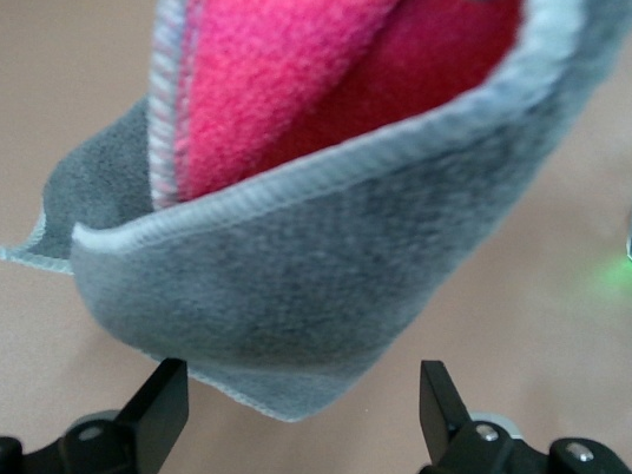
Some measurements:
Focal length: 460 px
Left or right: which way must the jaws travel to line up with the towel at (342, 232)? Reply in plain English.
Relative to the end effector, the towel at (342, 232) falls on the right.
